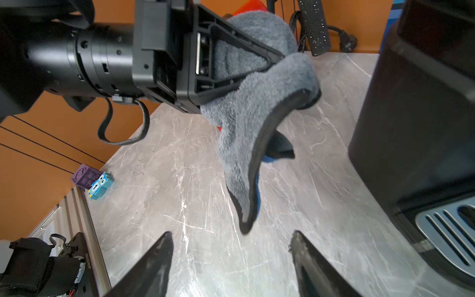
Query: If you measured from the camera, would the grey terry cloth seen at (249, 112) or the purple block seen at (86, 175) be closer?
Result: The grey terry cloth.
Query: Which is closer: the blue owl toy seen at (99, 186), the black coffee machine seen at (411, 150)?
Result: The black coffee machine.
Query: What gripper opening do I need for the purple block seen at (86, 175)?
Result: 2.4 in.
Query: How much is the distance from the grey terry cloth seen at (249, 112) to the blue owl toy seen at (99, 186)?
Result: 22.8 in.
